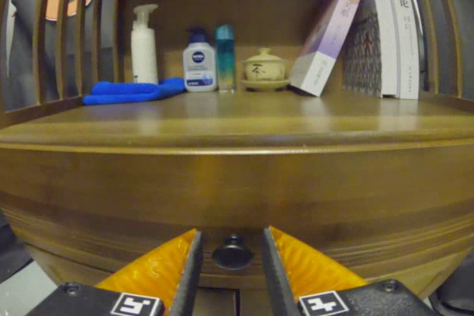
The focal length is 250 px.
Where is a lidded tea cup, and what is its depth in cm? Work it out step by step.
Location: (265, 69)
Opposite edges: (243, 69), (286, 69)
Size in the image = 286 - 243 = 43 px
Real size ≈ 7.3 cm
Distance = focal length * real size / size in the image = 250 * 7.3 / 43 = 42.4 cm
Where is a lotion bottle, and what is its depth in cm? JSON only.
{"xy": [199, 61], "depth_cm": 44.2}
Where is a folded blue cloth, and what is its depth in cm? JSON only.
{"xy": [133, 92], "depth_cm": 35.0}
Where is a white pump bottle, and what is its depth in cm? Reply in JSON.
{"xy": [144, 44], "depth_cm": 40.5}
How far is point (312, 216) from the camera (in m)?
0.136
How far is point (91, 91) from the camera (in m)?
0.387
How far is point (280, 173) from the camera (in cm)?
13.1
